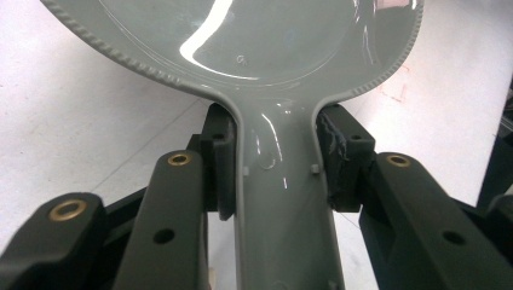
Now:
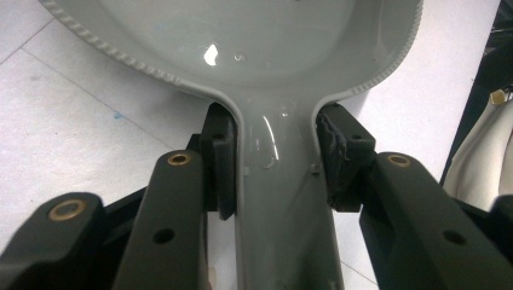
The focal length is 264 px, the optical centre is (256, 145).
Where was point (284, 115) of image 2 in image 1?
moved
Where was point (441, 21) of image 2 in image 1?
[461, 93]
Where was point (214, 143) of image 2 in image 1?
on the gripper
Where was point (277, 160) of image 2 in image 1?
moved
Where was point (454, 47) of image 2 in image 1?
[475, 112]
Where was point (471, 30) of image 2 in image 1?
[488, 101]
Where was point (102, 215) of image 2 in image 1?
on the gripper
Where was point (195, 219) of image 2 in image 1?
on the gripper
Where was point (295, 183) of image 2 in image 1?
moved
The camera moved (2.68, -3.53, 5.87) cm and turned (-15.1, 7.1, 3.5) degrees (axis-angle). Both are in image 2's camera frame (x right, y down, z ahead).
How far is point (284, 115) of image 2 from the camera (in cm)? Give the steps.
In image 1: it moved, so can't triangulate
Estimated depth ≈ 9.6 cm
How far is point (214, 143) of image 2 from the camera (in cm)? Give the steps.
In image 1: it moves with the camera, so can't triangulate
Estimated depth ≈ 7.6 cm
